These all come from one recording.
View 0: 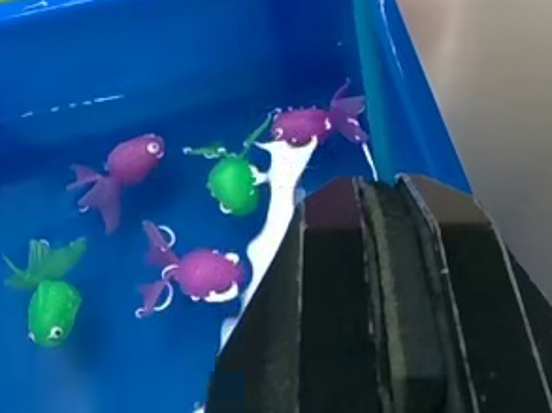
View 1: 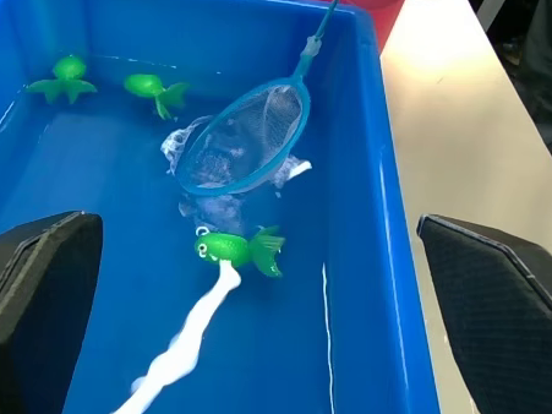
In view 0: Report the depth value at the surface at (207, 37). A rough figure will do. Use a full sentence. In camera coordinates, the surface at (207, 37) has a depth of 256 mm.
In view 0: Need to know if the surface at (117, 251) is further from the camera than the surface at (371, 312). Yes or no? yes
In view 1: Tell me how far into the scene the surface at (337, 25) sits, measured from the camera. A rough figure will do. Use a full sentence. The distance from the camera to the surface at (337, 25) comes out to 239 mm.
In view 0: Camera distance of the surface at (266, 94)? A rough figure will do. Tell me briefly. The surface at (266, 94) is at a depth of 281 mm.
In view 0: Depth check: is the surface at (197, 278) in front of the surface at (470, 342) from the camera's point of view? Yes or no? no
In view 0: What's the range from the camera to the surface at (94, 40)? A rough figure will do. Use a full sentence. The distance between the lens and the surface at (94, 40) is 251 mm.
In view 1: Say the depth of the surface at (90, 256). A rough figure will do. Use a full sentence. From the lens, the surface at (90, 256) is about 90 mm away.
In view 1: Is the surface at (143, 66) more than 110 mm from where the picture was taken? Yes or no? yes
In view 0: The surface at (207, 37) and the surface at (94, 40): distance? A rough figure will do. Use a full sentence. The estimated distance from the surface at (94, 40) to the surface at (207, 37) is 37 mm.
